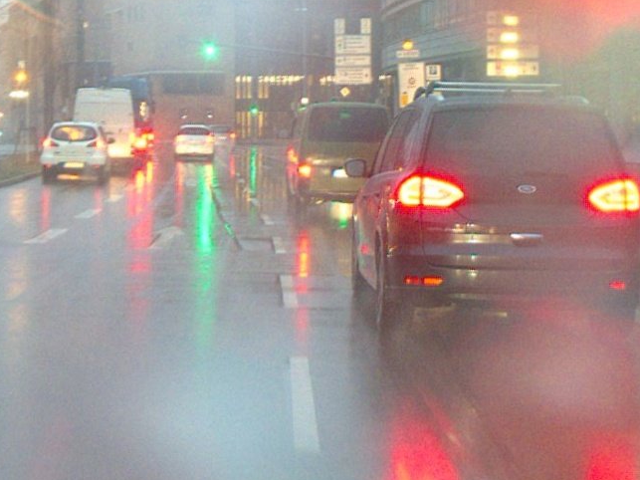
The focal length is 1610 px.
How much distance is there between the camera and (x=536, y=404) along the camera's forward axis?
10890 mm

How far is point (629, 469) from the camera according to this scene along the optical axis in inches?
430

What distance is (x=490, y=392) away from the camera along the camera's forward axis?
10.9 meters

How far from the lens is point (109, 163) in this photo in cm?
4191

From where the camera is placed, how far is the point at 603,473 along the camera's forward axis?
10.9m

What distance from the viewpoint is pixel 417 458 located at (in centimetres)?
1092

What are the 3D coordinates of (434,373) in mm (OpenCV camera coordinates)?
(743, 835, 10915)

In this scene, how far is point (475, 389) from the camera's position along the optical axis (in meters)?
11.0

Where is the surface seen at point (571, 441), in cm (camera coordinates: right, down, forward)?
(164, 125, 1096)

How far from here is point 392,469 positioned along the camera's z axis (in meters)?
10.9

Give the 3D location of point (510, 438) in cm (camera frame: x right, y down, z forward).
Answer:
(125, 125, 1101)

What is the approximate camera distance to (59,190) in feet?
135
